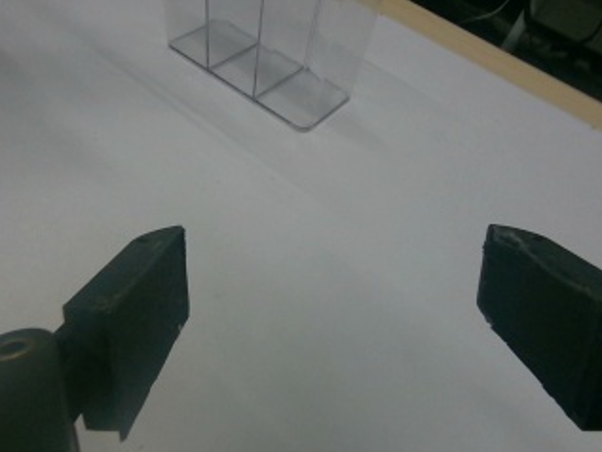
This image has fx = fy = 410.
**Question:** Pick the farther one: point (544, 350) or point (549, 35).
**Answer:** Point (549, 35) is more distant.

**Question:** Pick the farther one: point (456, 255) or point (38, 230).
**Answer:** Point (456, 255) is more distant.

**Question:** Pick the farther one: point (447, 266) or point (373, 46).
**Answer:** Point (373, 46) is more distant.

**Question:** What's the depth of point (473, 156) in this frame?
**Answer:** 27.7 cm or so.

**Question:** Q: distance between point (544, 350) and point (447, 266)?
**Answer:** It's about 14.4 cm.

